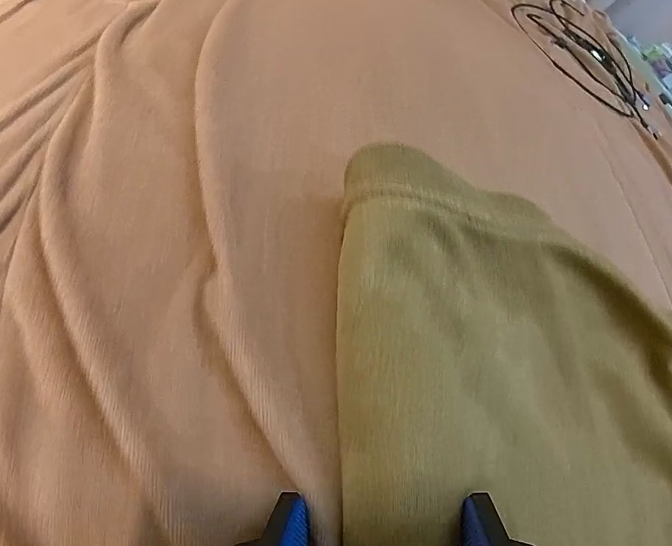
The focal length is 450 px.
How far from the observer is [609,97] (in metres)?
0.444

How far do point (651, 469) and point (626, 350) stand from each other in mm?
57

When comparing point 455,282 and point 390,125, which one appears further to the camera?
point 390,125

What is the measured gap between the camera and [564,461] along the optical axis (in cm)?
13.5

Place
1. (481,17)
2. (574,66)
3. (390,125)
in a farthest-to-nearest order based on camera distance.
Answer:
(574,66) → (481,17) → (390,125)

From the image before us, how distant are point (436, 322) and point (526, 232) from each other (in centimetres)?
6.4

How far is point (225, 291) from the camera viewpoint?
0.123 m

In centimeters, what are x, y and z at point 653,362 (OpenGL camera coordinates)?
(15.7, -3.6, -18.3)

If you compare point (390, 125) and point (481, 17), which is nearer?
point (390, 125)

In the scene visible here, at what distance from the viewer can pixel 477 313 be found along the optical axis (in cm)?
14.2

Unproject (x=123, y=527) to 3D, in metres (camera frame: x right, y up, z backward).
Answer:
(-0.051, -0.054, -0.084)

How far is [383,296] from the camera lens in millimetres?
127

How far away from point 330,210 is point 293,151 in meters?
0.028

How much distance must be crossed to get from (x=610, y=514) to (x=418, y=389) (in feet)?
0.346

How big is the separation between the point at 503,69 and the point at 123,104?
27.7 centimetres

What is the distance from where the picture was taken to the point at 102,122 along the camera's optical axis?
14.1cm

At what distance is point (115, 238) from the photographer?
0.401ft

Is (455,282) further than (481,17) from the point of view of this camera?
No

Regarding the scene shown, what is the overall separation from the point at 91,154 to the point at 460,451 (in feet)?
0.485

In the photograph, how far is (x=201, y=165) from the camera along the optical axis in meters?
0.146

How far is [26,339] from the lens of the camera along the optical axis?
9.9cm

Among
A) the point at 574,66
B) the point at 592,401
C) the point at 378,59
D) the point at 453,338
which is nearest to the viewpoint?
the point at 453,338

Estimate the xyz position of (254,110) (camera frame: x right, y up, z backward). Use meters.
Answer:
(-0.032, 0.065, -0.170)
